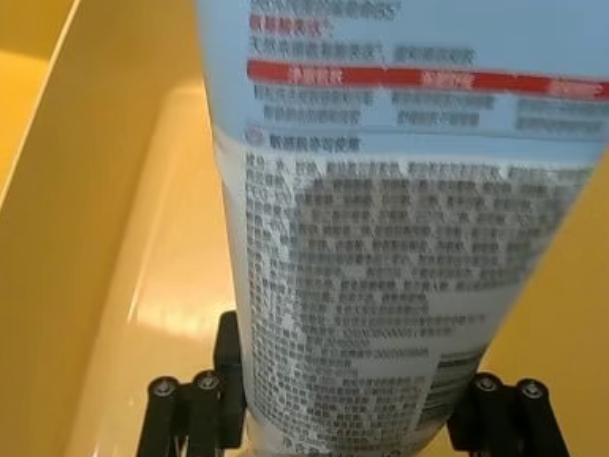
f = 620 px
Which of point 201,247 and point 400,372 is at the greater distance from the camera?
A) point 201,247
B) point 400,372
A
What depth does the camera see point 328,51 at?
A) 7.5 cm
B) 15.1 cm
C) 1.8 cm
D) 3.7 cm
A
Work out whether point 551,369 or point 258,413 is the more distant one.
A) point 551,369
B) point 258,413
A
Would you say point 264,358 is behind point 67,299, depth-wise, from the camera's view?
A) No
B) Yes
A
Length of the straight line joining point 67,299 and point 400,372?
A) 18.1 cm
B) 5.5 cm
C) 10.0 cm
A
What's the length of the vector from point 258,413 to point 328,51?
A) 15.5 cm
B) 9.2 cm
B
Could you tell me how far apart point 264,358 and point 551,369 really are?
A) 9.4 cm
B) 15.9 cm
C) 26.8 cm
B
